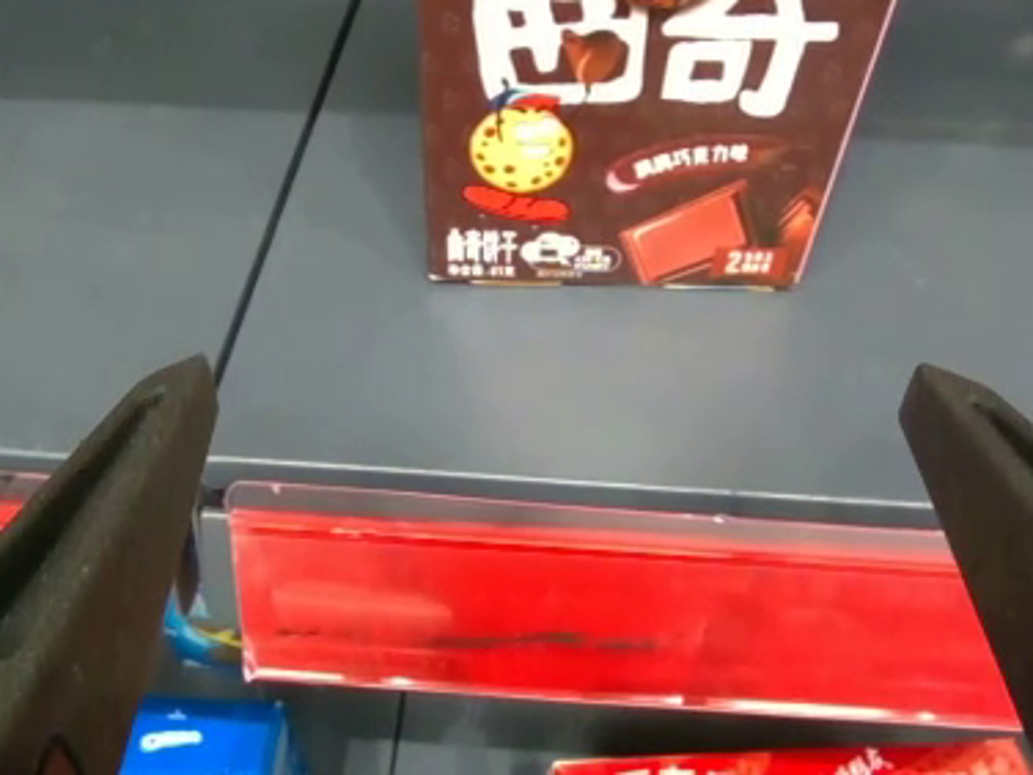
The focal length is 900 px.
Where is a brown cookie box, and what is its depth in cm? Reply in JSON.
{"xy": [636, 125], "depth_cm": 18.4}
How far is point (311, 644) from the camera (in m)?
0.189
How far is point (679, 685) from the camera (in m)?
0.188
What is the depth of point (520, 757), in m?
0.548
